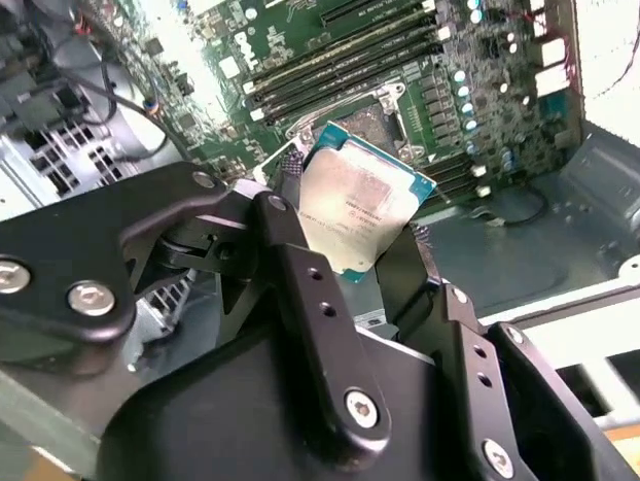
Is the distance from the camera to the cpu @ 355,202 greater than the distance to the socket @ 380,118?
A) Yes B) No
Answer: B)
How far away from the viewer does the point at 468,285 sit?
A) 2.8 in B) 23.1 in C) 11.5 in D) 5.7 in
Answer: C)
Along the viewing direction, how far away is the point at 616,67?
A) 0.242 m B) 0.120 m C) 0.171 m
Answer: A)
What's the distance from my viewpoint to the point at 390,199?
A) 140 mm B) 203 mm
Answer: A)
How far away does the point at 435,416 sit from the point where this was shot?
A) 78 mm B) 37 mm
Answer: A)
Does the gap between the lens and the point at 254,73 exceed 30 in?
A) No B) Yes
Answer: A)
